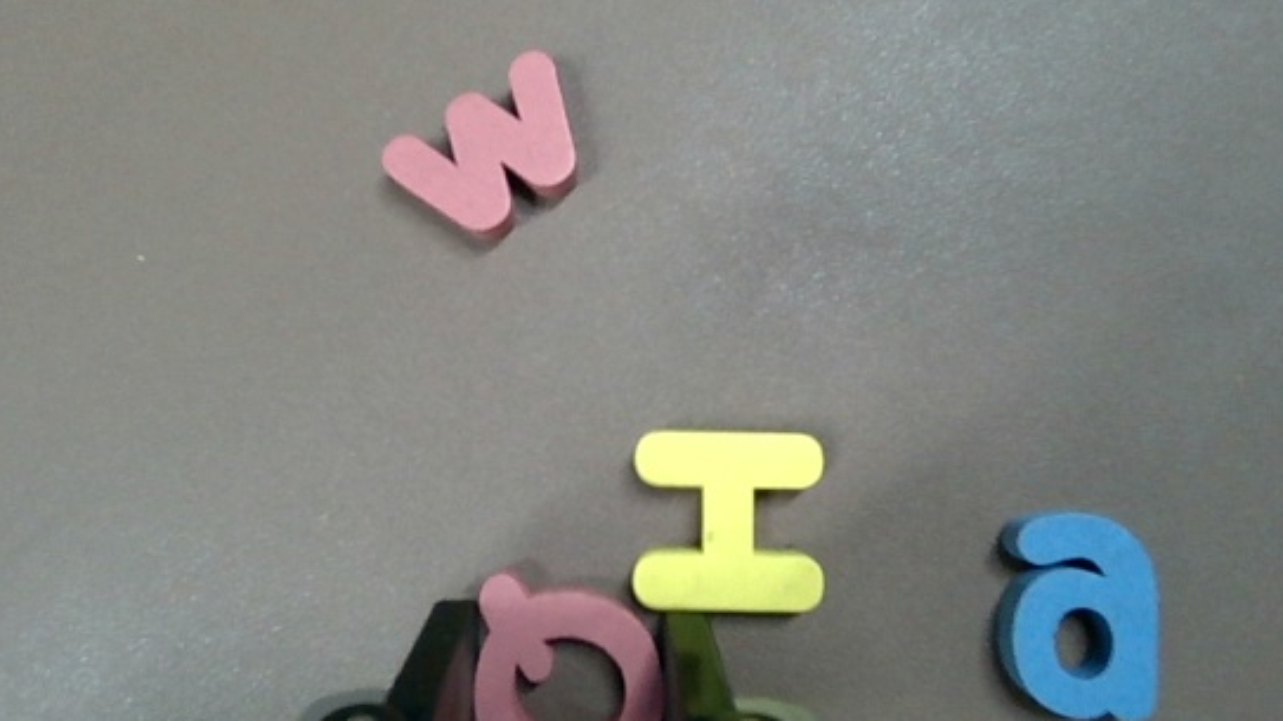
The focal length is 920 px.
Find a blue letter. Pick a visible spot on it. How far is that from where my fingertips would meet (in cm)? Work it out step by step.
Where the fingertips would meet: at (571, 685), depth: about 16.4 cm
Blue letter: at (1090, 575), depth: about 15.2 cm
Forward = object depth - fingertip depth = 15.2 - 16.4 = -1.2 cm
Right of the fingertips: about 8.8 cm
Down from the fingertips: about -2.3 cm
Total distance = sqrt(forward^2 + right^2 + down^2) = sqrt((-1.2)^2 + 8.8^2 + (-2.3)^2) = 9.2 cm
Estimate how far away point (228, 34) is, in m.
0.177
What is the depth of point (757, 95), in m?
0.173
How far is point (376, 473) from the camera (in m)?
0.164
